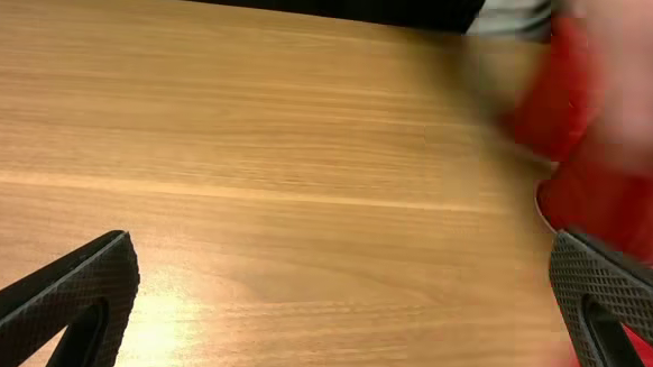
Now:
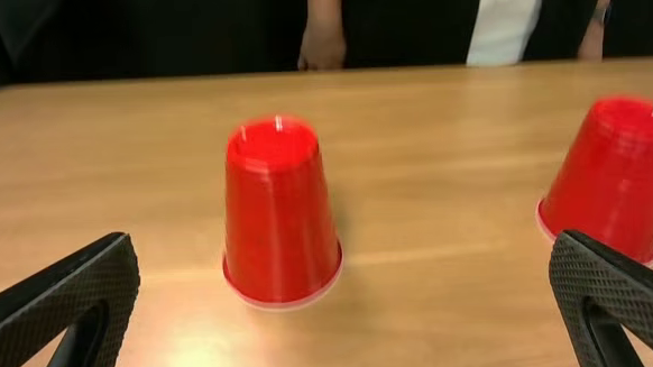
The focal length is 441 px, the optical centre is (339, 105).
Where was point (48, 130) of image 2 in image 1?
[36, 26]
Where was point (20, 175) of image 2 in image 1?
out of view
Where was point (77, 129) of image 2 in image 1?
[68, 30]
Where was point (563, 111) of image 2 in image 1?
hidden
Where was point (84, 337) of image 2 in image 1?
on the gripper
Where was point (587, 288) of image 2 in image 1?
on the gripper
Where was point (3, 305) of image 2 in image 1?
on the gripper
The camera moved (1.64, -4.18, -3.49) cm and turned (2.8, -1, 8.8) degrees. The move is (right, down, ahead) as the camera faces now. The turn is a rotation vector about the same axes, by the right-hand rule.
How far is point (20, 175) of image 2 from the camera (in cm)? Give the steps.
Match in image 1: out of view, so can't triangulate
Depth by eye ≈ 43.9 cm
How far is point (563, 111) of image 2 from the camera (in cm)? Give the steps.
Match in image 1: hidden, so can't triangulate
Depth by eye ≈ 56.4 cm
